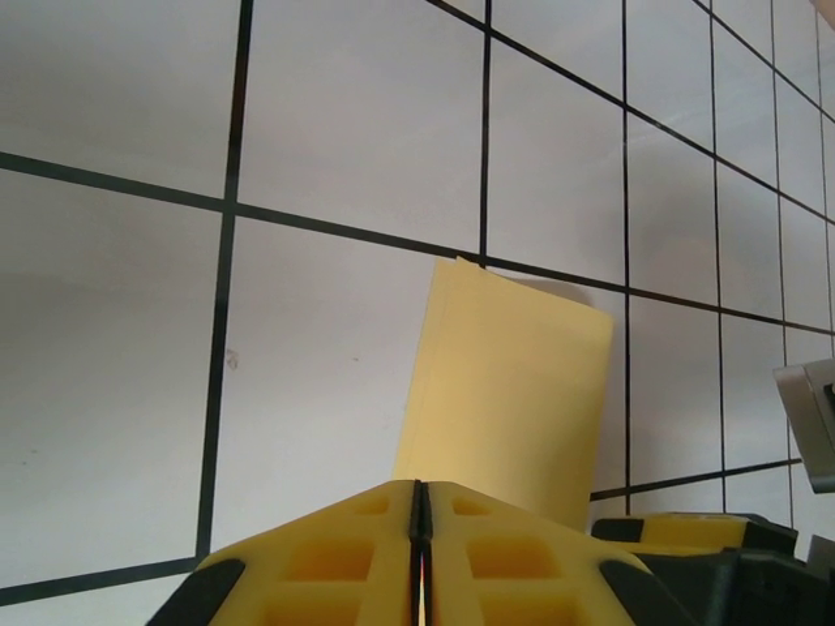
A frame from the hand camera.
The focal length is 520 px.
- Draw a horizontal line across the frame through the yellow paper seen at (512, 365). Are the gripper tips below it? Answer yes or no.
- yes
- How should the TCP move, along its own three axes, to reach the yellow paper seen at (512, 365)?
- right: 38 millimeters, down: 41 millimeters, forward: 113 millimeters
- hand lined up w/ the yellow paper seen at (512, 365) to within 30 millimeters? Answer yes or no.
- no
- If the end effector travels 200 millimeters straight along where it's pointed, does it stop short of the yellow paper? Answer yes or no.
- no
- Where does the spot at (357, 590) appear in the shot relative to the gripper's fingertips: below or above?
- below
